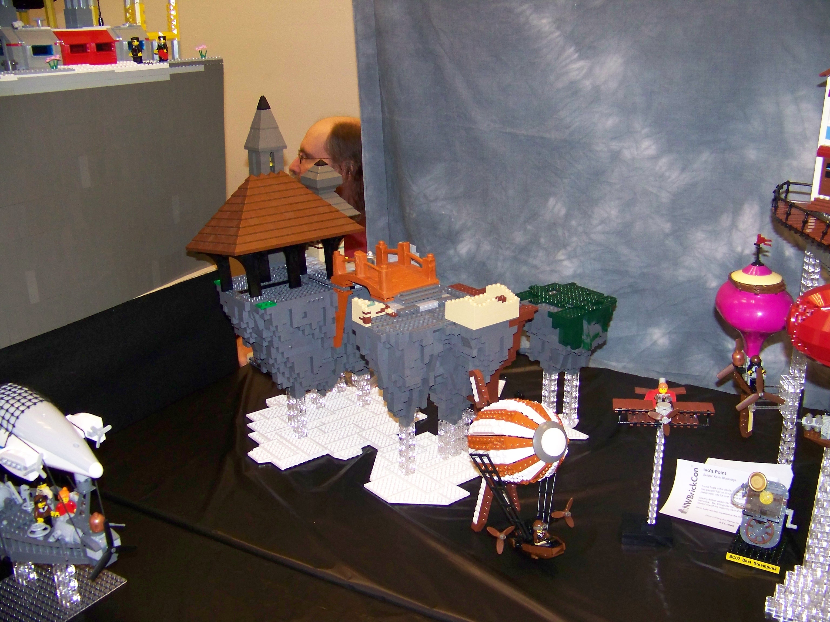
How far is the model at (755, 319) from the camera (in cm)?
109.9
